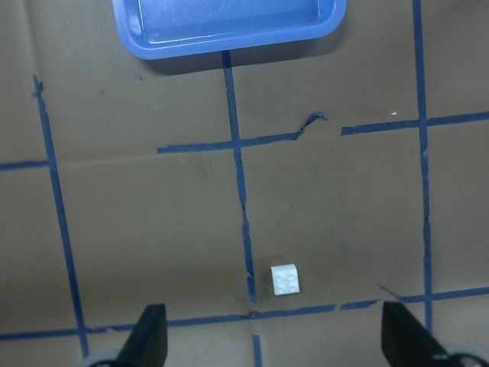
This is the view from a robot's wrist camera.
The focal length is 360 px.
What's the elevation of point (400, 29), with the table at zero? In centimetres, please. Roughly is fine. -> Approximately 0 cm
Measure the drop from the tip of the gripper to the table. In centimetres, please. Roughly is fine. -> Approximately 30 cm
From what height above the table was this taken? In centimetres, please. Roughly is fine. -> Approximately 46 cm
